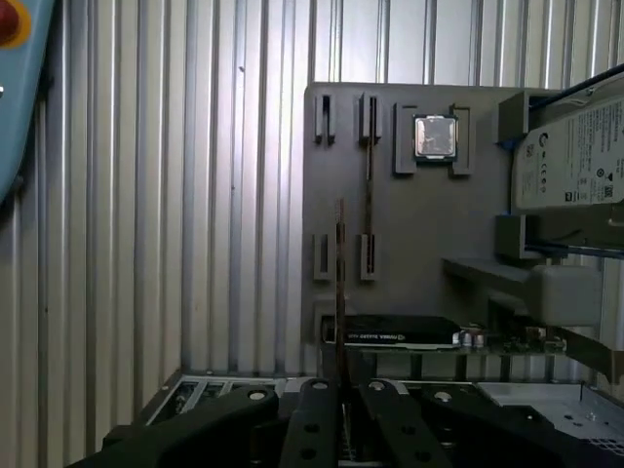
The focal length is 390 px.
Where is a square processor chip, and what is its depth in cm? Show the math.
Location: (434, 131)
Edges: (435, 115), (435, 161)
Apparent size = 161 - 115 = 46 px
True size: about 3.6 cm
Depth = focal length * true size / apparent size = 390 * 3.6 / 46 = 30.5 cm
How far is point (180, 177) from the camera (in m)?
0.316
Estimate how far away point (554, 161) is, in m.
0.262
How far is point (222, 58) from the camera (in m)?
0.313
